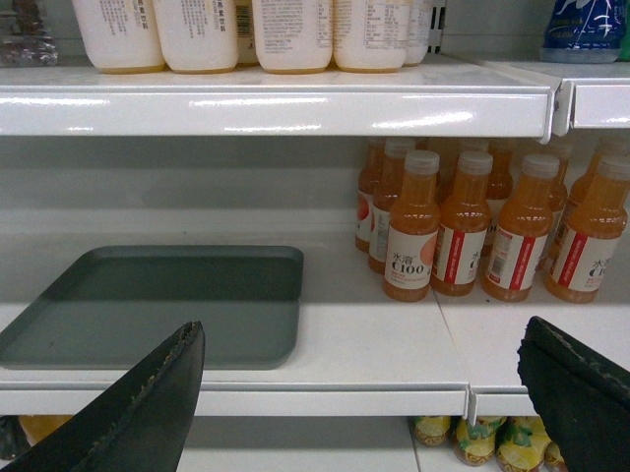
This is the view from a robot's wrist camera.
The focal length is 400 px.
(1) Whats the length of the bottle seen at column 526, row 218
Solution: 19.6 cm or so.
